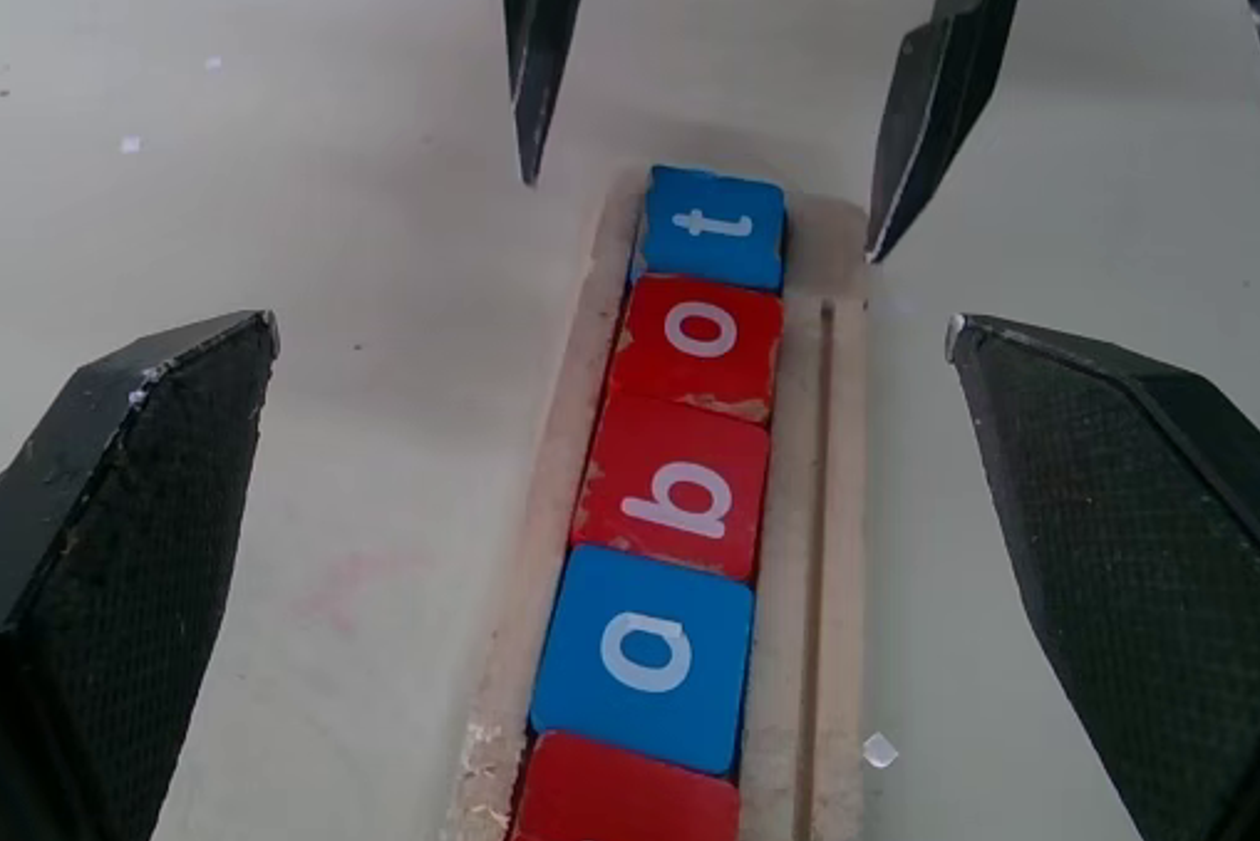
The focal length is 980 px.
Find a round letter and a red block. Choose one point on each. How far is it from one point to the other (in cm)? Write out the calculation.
Round letter: pixel (643, 653), depth: about 15.5 cm
Red block: pixel (618, 824), depth: about 13.8 cm
Gap across the image: about 1.9 cm
Depth gap = 15.5 - 13.8 = 1.7 cm
Straight-line distance = sqrt(gap across the image^2 + depth gap^2) = sqrt(1.9^2 + 1.7^2) = 2.5 cm
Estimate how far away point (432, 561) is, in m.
0.175
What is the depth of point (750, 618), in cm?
15.8
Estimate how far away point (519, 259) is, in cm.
22.2
